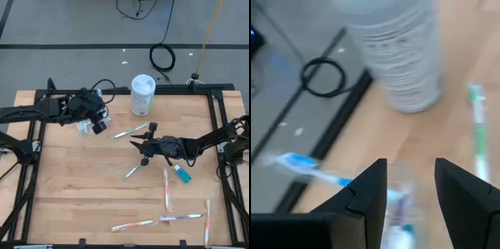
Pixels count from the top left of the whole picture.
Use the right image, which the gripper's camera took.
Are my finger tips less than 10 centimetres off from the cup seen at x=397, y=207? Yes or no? No.
